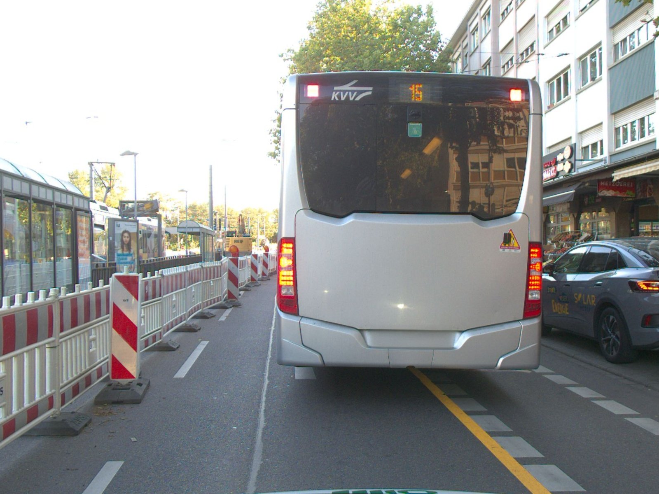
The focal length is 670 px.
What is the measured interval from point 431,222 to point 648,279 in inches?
154

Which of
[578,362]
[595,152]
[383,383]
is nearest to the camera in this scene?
[383,383]

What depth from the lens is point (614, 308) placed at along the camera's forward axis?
8.81 meters

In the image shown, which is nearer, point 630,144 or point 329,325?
point 329,325

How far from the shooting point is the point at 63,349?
5607 mm

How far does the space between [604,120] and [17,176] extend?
18797 mm

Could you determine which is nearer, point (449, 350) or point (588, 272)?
point (449, 350)

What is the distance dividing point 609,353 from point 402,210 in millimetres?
4469

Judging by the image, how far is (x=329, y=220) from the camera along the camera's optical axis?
6.08 metres

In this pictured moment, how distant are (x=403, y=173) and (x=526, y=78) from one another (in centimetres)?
143

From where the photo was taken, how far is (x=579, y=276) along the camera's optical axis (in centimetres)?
992

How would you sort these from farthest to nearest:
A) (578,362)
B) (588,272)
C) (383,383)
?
(588,272)
(578,362)
(383,383)

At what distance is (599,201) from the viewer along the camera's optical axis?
78.4 feet

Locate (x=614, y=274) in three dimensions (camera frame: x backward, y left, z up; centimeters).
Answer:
(-887, -385, -35)

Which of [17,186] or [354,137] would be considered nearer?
[354,137]

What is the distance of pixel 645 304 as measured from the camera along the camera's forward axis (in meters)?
8.16

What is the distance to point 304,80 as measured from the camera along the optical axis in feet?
20.1

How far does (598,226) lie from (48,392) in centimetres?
2229

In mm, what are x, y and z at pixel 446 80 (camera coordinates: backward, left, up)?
(-6124, -1086, 1467)

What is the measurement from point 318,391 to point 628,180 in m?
17.2

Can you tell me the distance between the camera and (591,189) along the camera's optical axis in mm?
24023

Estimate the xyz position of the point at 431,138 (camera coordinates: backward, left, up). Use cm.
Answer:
(-608, -93, 95)

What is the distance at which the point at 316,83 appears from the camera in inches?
241
